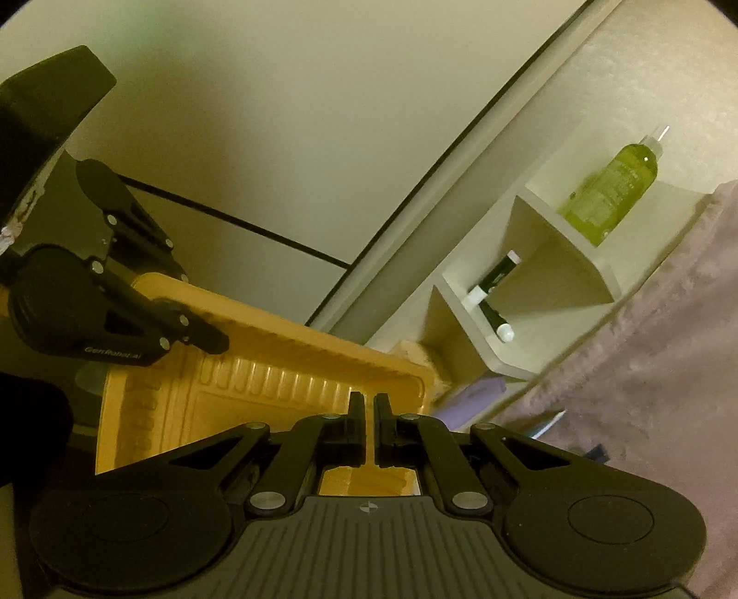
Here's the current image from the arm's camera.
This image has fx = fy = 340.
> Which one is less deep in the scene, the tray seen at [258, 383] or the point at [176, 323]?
The point at [176, 323] is nearer.
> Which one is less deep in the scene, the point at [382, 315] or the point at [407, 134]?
The point at [407, 134] is nearer.
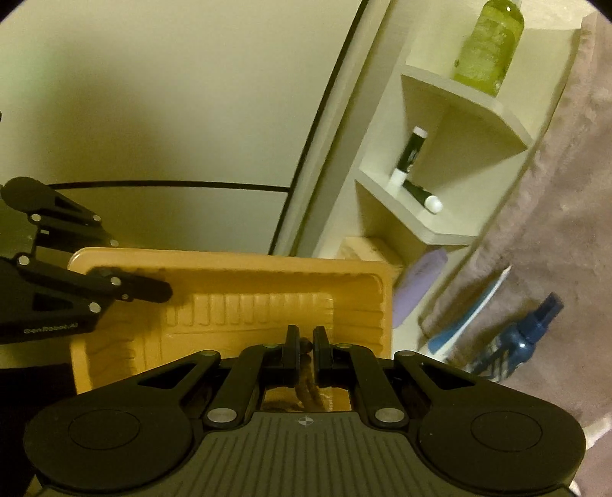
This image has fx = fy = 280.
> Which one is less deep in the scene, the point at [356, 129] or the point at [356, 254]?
The point at [356, 254] is nearer.
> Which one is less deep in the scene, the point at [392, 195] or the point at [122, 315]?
The point at [122, 315] is nearer.
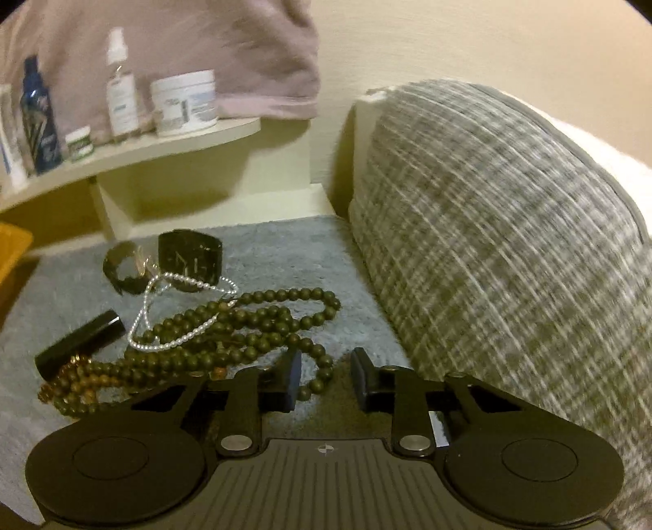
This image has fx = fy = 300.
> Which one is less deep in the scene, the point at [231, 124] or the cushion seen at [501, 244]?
The cushion seen at [501, 244] is nearer.
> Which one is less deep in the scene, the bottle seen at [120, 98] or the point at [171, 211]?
The bottle seen at [120, 98] is nearer.
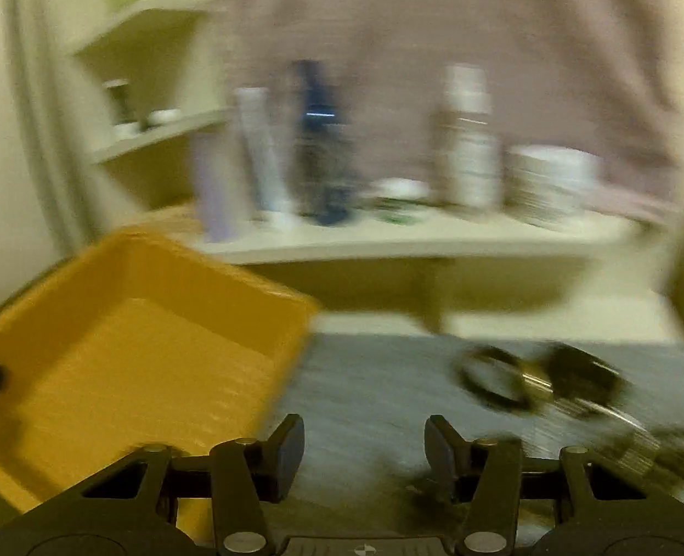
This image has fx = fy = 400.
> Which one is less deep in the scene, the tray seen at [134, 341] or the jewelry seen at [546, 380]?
The jewelry is nearer.
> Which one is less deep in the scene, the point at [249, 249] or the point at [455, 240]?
The point at [455, 240] is nearer.
